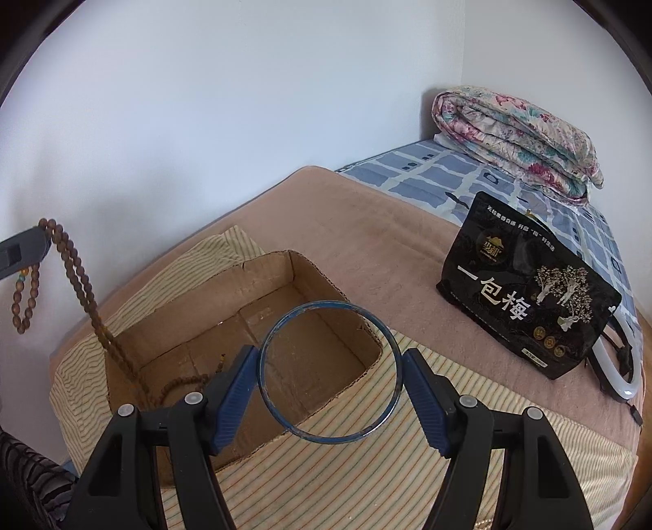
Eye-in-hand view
<question>From where the camera stands, is point <392, 84> or point <305, 350> closer?
A) point <305, 350> B) point <392, 84></question>
<answer>A) point <305, 350></answer>
<question>I'd like the distance from the camera to point <356, 324>.
A) 4.5 inches B) 9.1 inches</question>
<answer>B) 9.1 inches</answer>
<question>Of the two, point <286, 473> and point <418, 372>, which one is farther back?
A) point <418, 372> B) point <286, 473></question>
<answer>B) point <286, 473></answer>
<question>Find the depth of point <170, 279>.
A) 13.2 inches B) 22.3 inches</question>
<answer>A) 13.2 inches</answer>
<question>Is it more than 6.7 inches from the camera to point <428, 333>?
A) No B) Yes</question>
<answer>B) Yes</answer>
<question>I want to know how far point <170, 279> is from point <428, 333>.
A) 8.7 inches B) 14.7 inches</question>
<answer>B) 14.7 inches</answer>
